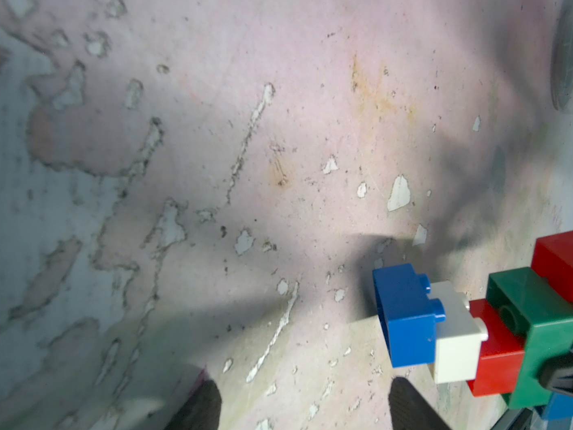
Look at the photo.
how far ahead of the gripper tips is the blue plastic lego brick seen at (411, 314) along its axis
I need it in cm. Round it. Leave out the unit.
2
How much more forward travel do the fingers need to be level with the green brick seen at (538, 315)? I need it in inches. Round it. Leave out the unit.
1
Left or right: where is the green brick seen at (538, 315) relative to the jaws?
right
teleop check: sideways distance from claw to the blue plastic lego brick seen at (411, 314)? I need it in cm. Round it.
4 to the right
